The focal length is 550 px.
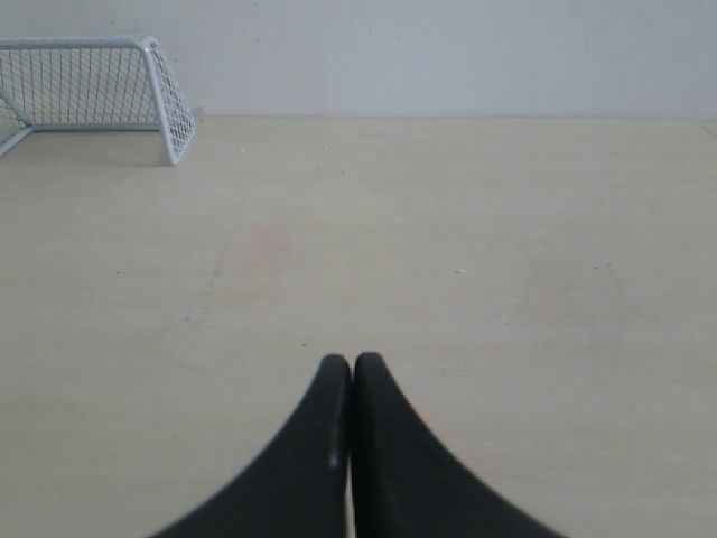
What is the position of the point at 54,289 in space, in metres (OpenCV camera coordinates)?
(-0.227, 0.033, 0.417)

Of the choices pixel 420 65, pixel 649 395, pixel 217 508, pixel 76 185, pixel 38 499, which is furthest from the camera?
pixel 420 65

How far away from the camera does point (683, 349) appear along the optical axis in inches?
14.11

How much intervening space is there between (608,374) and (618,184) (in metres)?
0.250

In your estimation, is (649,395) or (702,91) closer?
(649,395)

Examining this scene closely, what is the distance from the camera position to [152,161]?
22.87 inches

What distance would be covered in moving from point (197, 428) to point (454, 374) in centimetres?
15.6

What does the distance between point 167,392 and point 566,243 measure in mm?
321

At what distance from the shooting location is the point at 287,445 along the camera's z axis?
0.262ft

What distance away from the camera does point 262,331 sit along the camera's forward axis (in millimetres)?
378

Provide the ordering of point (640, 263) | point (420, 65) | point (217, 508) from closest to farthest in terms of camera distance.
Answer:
point (217, 508) < point (640, 263) < point (420, 65)

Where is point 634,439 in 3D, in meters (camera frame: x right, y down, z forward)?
(0.152, 0.106, 0.305)

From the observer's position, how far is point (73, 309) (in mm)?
400

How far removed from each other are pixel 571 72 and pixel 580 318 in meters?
0.348

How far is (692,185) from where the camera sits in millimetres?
524

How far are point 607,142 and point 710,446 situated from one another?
378 millimetres

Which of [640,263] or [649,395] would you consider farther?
[640,263]

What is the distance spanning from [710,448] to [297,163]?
421 millimetres

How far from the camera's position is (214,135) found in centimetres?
63.1

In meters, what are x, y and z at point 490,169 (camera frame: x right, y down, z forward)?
(0.133, -0.076, 0.555)

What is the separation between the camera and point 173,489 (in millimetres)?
289

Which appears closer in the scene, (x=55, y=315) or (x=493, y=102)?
(x=55, y=315)

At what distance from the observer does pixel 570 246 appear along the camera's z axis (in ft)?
1.476
